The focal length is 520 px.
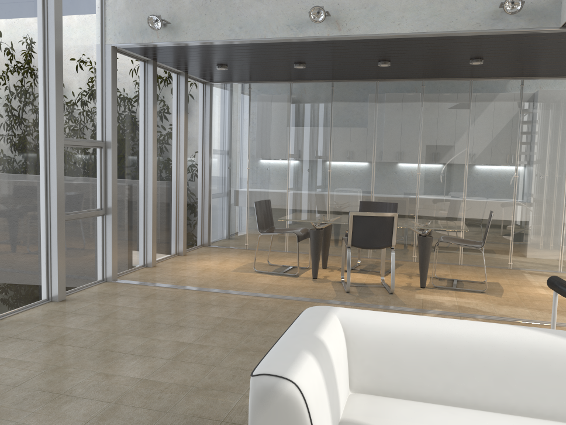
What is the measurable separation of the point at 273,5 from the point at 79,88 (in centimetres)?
221

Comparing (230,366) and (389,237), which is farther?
(389,237)

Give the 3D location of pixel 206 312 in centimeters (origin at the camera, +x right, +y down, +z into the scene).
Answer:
(-73, 95, 495)

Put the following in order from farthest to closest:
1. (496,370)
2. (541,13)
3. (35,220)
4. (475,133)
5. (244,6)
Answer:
(475,133), (244,6), (35,220), (541,13), (496,370)

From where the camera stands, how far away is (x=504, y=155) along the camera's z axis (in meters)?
7.33

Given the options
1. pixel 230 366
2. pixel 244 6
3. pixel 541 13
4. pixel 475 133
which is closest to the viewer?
pixel 230 366

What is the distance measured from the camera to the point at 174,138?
298 inches

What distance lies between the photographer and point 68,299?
17.3 feet

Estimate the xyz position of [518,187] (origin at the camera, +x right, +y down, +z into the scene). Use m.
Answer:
(3.33, -0.36, 7.30)

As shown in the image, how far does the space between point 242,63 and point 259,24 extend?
55.7 inches

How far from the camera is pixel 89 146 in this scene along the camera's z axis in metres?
5.65

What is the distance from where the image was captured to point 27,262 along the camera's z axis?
4.88 metres

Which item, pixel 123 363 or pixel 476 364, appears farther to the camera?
pixel 123 363

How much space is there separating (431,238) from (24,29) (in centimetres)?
472

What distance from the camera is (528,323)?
486cm

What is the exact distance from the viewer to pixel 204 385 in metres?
3.35

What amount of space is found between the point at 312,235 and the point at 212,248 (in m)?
2.62

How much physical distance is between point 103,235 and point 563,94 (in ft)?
20.7

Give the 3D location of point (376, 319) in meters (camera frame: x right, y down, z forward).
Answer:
(0.45, 0.52, 2.51)

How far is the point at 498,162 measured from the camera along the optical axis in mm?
7357

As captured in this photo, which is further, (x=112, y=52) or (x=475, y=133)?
(x=475, y=133)

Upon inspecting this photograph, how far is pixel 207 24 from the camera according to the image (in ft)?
17.9

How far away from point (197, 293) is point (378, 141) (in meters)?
3.76
